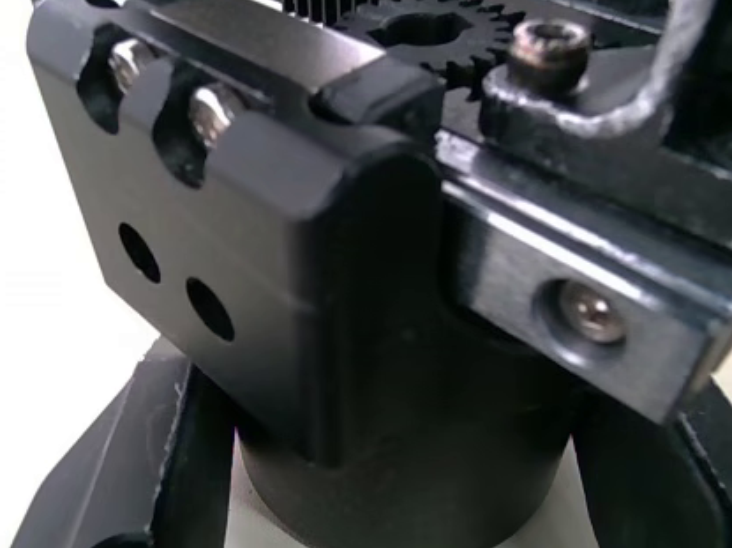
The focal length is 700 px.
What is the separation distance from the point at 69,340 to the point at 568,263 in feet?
0.292

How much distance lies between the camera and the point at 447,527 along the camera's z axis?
80mm

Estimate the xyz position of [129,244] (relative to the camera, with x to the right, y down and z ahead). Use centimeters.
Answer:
(-2.2, -0.3, 6.1)

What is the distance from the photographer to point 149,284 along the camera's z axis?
0.061 m

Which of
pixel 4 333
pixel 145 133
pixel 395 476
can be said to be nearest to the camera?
pixel 145 133

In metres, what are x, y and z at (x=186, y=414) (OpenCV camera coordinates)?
(-0.017, 0.013, 0.065)

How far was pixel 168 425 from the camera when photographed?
0.064 m

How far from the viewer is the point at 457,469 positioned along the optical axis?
0.236 feet

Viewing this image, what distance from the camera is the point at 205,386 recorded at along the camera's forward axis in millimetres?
68

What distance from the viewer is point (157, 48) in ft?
0.175

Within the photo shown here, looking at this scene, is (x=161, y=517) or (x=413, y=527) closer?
(x=161, y=517)

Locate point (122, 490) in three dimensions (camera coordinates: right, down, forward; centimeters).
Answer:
(-2.1, 1.9, 5.8)

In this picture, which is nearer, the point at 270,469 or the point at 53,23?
the point at 53,23

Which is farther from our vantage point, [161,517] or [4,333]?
[4,333]

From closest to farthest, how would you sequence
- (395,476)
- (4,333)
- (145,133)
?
(145,133)
(395,476)
(4,333)

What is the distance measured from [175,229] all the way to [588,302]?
32 mm

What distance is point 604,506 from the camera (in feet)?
0.252

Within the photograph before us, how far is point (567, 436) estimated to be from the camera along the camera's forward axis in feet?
0.257

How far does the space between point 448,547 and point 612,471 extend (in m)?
0.023

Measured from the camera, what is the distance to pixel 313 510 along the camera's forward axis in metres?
0.080

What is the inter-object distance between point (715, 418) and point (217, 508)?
0.051m
